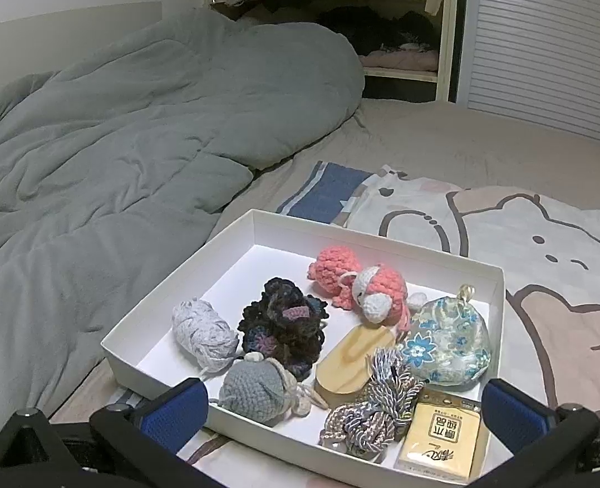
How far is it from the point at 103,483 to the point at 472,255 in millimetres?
515

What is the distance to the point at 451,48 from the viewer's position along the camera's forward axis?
107.2 cm

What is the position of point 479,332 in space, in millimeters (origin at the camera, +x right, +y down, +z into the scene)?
(161, 78, 345)

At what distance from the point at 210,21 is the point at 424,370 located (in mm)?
1060

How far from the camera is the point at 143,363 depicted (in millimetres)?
366

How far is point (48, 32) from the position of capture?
74.6 centimetres

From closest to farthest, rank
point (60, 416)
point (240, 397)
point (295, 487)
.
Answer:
1. point (295, 487)
2. point (240, 397)
3. point (60, 416)

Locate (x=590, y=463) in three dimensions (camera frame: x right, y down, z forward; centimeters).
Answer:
(6.7, 5.0, 6.9)

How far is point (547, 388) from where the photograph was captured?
1.055 feet

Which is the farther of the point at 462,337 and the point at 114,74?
the point at 114,74

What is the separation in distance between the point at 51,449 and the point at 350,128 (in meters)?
1.021

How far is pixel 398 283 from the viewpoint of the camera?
392 mm

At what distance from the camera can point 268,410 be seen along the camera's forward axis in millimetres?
289

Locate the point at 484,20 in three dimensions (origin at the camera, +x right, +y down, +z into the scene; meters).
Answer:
(0.523, -0.686, 1.026)

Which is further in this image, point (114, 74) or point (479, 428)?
point (114, 74)

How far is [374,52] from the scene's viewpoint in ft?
4.164

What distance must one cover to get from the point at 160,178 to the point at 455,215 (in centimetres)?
43.2

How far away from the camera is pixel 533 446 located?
67 millimetres

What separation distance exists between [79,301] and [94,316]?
0.025 m

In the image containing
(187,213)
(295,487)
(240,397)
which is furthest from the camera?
(187,213)

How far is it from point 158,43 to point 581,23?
115.2cm

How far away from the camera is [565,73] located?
3.239 ft
